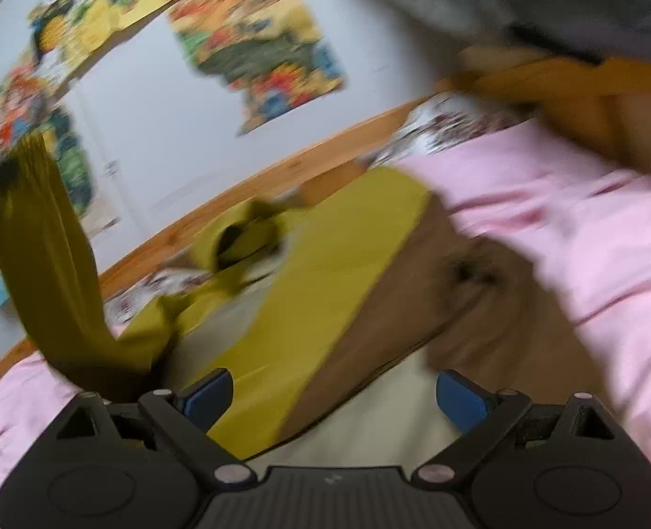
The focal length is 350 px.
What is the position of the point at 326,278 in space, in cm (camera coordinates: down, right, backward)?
(1.4, 0.1, -36.7)

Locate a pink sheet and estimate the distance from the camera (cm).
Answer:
(587, 245), 18.1 cm

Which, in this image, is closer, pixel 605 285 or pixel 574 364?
pixel 574 364

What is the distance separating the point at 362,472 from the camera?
2.14 inches

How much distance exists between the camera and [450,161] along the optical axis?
37.8 centimetres

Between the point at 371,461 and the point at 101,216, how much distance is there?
78.7cm

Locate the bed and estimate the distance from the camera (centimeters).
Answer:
(247,184), 61.5 centimeters

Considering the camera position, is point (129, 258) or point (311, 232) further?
point (129, 258)

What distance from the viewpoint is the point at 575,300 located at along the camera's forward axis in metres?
0.162

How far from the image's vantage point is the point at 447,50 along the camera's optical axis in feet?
1.917

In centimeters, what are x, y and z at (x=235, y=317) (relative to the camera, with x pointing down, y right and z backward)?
(7.3, -12.5, -46.9)

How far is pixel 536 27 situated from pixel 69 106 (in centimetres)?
90.5

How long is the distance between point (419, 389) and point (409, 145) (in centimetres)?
35.6

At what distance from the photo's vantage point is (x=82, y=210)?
0.685 meters

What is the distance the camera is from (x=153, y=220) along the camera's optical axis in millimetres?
705

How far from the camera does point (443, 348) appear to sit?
245mm

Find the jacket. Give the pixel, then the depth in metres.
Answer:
(331, 269), 0.372 metres

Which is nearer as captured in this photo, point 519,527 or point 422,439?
point 519,527

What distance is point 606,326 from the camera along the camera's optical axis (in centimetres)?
14.2

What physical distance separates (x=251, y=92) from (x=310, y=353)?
54.9 cm
